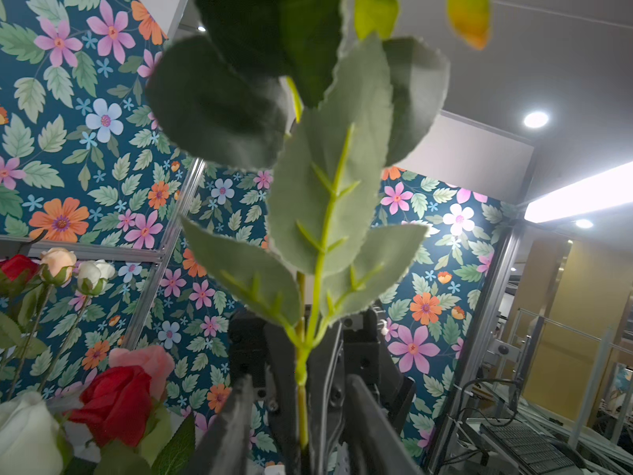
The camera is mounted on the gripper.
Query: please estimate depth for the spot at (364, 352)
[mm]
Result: approx. 190 millimetres
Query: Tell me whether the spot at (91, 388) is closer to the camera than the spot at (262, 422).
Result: yes
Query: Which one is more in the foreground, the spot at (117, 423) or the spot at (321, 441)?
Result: the spot at (321, 441)
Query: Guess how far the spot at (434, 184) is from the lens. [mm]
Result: approx. 840 millimetres
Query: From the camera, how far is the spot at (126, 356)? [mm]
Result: approx. 249 millimetres
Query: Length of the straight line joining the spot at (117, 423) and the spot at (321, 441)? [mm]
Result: approx. 174 millimetres
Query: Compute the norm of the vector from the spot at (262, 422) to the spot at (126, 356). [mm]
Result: approx. 738 millimetres
